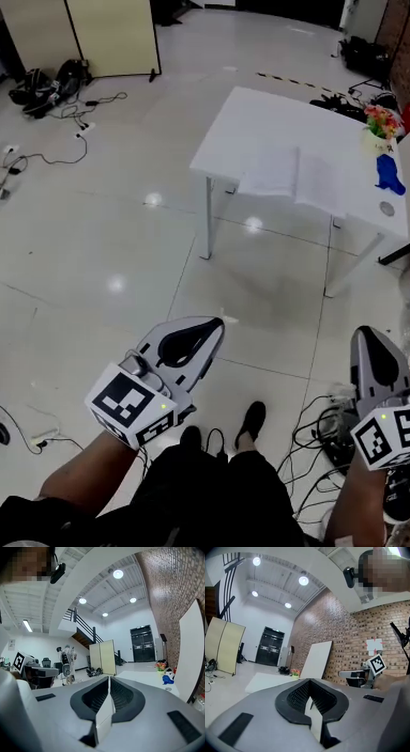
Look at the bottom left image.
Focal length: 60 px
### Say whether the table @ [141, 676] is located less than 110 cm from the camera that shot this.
Yes.

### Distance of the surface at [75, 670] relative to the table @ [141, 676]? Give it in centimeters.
I get 451.9 cm.

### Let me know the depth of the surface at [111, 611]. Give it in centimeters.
Maybe 635.3 cm.

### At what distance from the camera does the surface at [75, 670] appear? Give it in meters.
4.249 m from the camera.

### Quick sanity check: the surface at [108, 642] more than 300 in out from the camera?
No.

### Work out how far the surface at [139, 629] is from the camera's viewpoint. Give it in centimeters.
It's 476.6 cm away.

